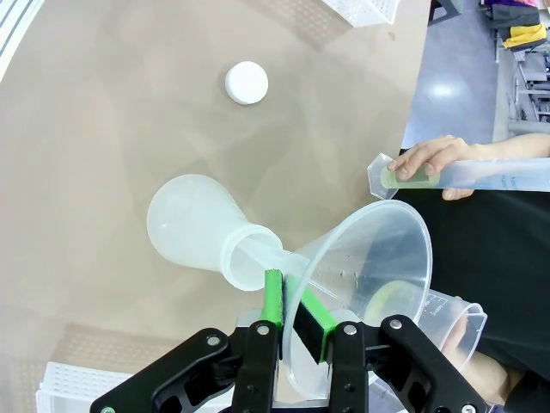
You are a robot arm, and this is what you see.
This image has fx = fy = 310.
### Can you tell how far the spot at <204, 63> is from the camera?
33.3 cm

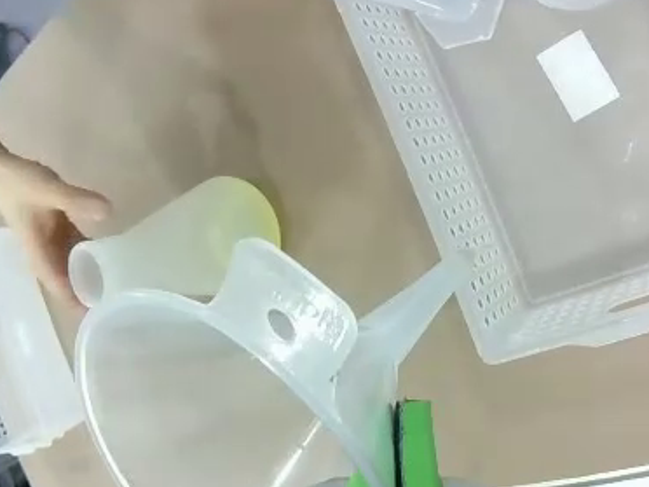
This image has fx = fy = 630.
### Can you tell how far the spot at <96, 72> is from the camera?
63.6 cm

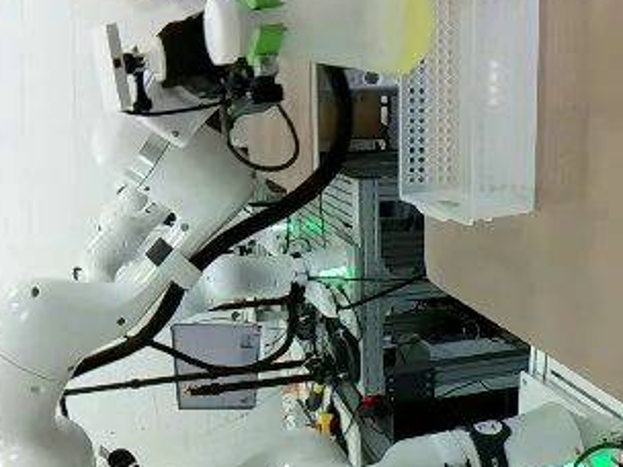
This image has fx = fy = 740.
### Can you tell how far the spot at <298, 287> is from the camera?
197.0 cm

